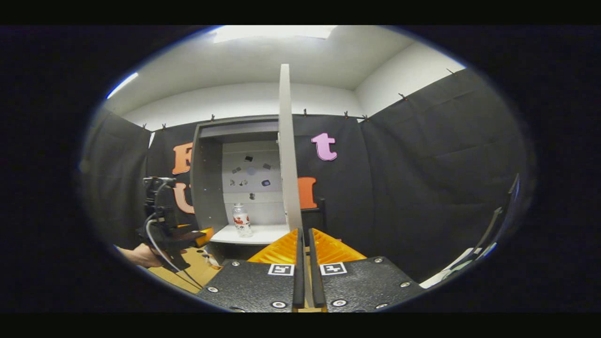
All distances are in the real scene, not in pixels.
### Could you work out the distance between the point at (246, 252) and the point at (246, 205)? Answer in a sentence.
That's roughly 0.375 m.

### What is the depth value of the point at (355, 188)? Tell me briefly.
Maybe 0.972 m.

### Find how much deeper the point at (353, 227) is than the point at (246, 252) in this image. Answer in a sentence.
I'd say 0.177 m.

